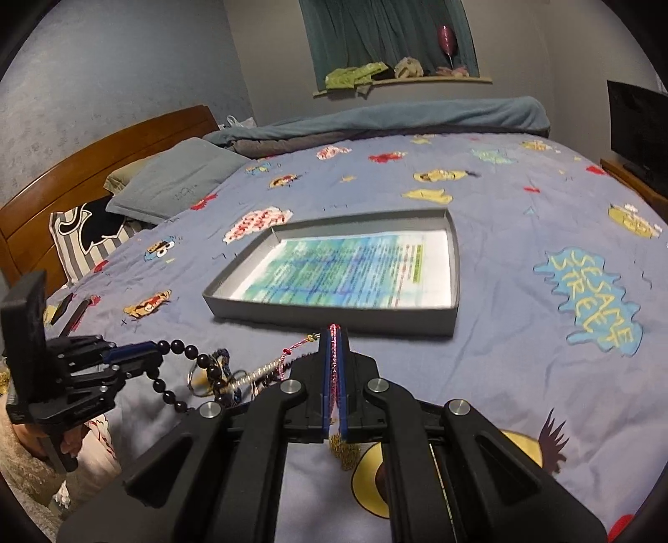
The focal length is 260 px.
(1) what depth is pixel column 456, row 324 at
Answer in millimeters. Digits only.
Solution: 208
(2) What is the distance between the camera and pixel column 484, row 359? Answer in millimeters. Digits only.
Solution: 167
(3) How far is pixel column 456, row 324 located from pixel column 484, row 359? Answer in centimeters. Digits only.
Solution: 4.7
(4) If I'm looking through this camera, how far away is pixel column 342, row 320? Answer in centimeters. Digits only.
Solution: 22.8
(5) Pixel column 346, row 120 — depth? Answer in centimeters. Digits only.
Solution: 106.9
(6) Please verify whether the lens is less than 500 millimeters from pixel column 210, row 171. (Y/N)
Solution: N.
